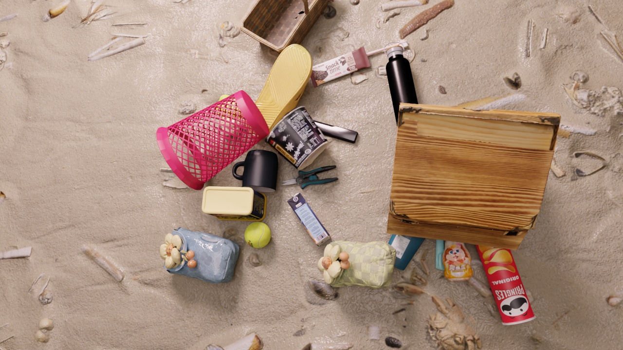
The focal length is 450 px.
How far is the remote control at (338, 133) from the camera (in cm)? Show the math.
Edge pixels: (314, 122), (357, 135)
Physical size across the view ≈ 11.6 cm
Apparent size = √((357 − 314)² + (135 − 122)²) = 45 px
Depth = focal length × physical size ÷ apparent size = 450 × 11.6 ÷ 45 = 116.0 cm
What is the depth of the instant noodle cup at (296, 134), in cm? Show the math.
Edge pixels: (280, 120), (318, 155)
Physical size across the view ≈ 12.9 cm
Apparent size = √((318 − 280)² + (155 − 120)²) = 52 px
Depth = focal length × physical size ÷ apparent size = 450 × 12.9 ÷ 52 = 111.6 cm
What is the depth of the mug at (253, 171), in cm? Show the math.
Edge pixels: (232, 170), (278, 170)
Physical size across the view ≈ 11.7 cm
Apparent size = 278 − 232 = 46 px
Depth = focal length × physical size ÷ apparent size = 450 × 11.7 ÷ 46 = 114.5 cm
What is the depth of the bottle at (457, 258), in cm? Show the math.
Edge pixels: (457, 242), (457, 281)
Physical size across the view ≈ 8.9 cm
Apparent size = 281 − 242 = 39 px
Depth = focal length × physical size ÷ apparent size = 450 × 8.9 ÷ 39 = 102.7 cm
